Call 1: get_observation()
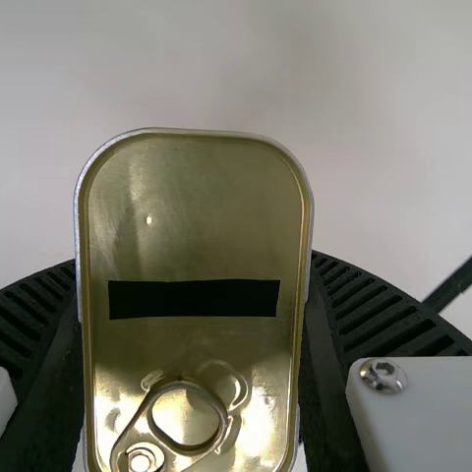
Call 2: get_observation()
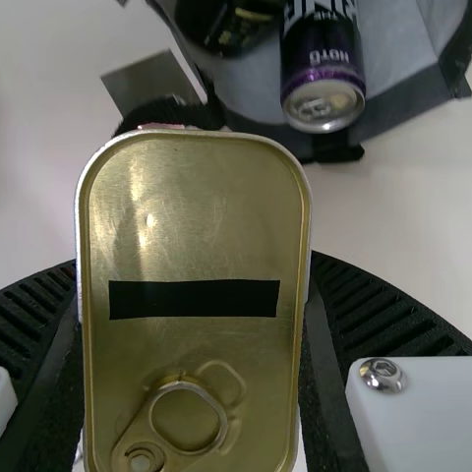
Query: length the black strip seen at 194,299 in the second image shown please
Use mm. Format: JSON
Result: {"estimate_mm": 40}
